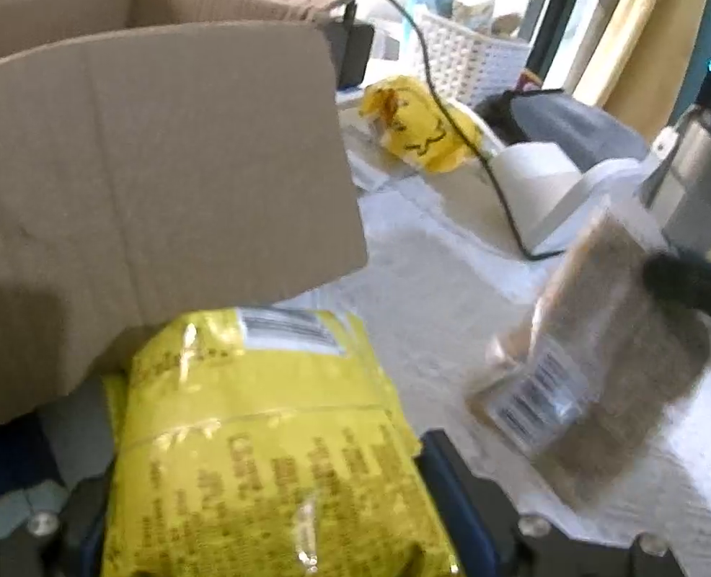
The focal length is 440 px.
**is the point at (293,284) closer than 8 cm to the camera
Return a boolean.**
false

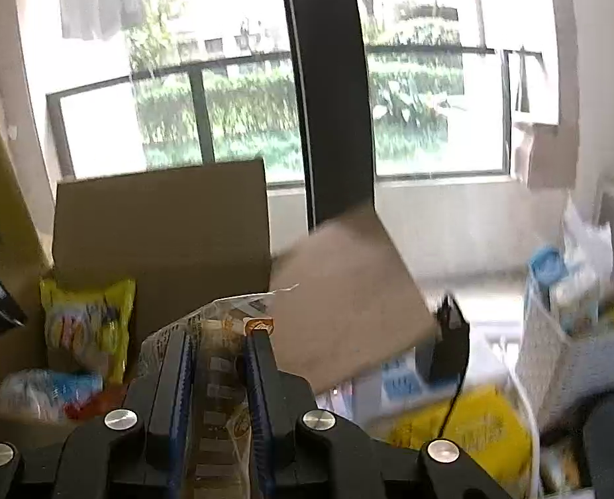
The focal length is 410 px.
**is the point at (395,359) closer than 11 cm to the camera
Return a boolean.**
false

